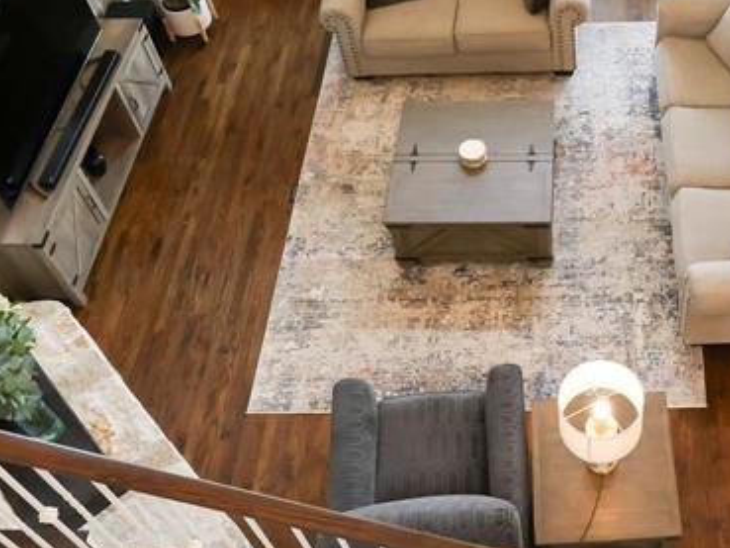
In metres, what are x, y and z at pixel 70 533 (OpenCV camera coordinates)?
(-0.66, 0.60, 2.61)

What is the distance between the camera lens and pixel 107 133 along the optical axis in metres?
5.81

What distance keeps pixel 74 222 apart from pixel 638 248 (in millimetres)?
2821

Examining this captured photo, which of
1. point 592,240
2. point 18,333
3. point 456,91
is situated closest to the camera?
point 18,333

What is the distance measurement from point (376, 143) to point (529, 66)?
103 centimetres

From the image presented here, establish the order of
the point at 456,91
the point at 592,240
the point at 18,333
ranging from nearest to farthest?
the point at 18,333 → the point at 592,240 → the point at 456,91

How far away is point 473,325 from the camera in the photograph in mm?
4732

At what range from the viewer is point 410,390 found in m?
4.59

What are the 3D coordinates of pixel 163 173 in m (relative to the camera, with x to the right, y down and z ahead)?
(-1.08, -0.60, 5.77)

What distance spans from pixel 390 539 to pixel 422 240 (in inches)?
102

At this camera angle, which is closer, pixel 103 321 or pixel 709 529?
pixel 709 529

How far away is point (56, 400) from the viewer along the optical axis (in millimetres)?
4280

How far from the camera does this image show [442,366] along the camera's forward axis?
15.2 feet

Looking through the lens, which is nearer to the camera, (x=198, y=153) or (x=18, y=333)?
(x=18, y=333)

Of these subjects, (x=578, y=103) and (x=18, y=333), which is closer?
(x=18, y=333)

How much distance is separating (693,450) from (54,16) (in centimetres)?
394

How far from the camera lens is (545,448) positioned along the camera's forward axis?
3.68 m

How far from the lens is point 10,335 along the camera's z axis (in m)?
3.78

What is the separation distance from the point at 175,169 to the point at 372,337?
1730mm

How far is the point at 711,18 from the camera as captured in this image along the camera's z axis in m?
4.94

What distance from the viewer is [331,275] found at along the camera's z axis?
5087 mm

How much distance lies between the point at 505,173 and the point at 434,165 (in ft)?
1.23

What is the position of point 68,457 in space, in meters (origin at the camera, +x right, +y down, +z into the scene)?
(-0.57, 0.36, 2.19)
